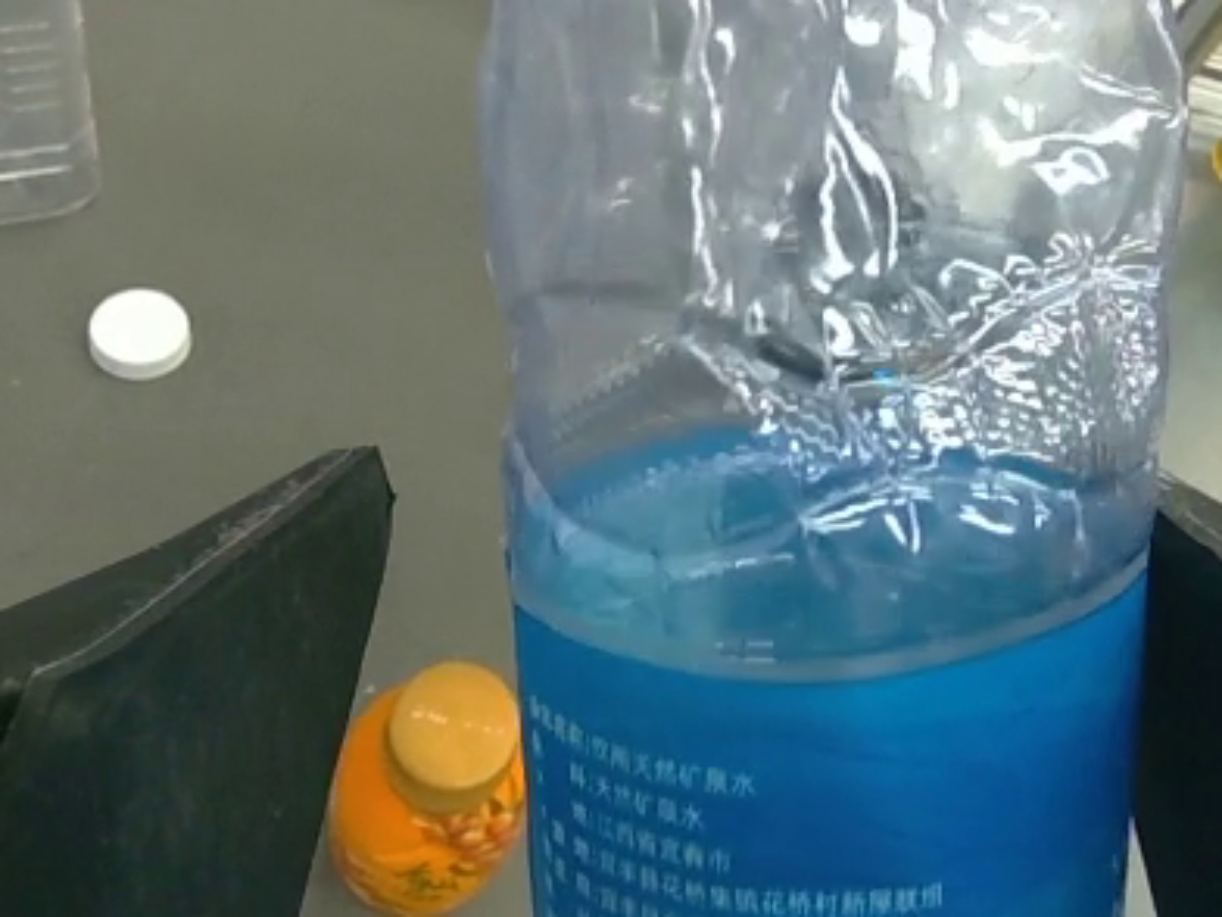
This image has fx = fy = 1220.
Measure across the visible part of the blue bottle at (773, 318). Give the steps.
Physical size ≈ 5.1 cm
Endpoints: (509, 318), (1161, 318)
Size in pixels = 1161 − 509 = 652 px
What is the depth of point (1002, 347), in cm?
8.9
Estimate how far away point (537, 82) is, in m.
0.090
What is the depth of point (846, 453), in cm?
8.5
